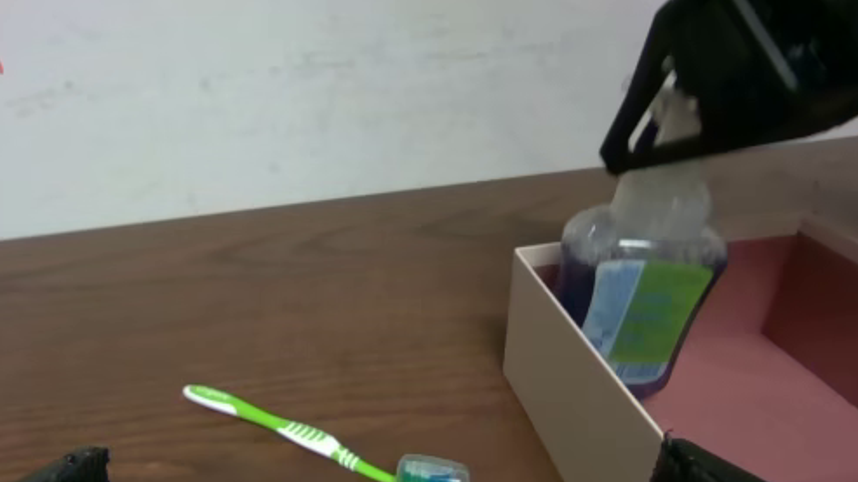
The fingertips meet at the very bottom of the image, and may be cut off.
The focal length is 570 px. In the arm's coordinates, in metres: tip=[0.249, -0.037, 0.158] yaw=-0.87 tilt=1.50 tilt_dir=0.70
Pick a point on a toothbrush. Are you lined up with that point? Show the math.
Toothbrush: pixel (429, 481)
Going straight down, the gripper lands: below the picture
Offset right in the picture ≈ 0.026 m
Offset up in the picture ≈ 0.124 m
Picture right, in the arm's axes = (cos(yaw), sin(yaw)) = (cos(-0.87), sin(-0.87)) = (0.645, -0.764)
Picture up, in the arm's axes = (-sin(yaw), cos(yaw)) = (0.764, 0.645)
Move = offset right × picture right + offset up × picture up = 0.026 × (0.645, -0.764) + 0.124 × (0.764, 0.645) = (0.112, 0.060) m
New position = tip + move = (0.249, -0.037) + (0.112, 0.060) = (0.361, 0.023) m
Length of the move = √(0.112² + 0.060²) = 0.127 m
Lined up (within 0.02 m)? 0.127 ≥ 0.02, so no
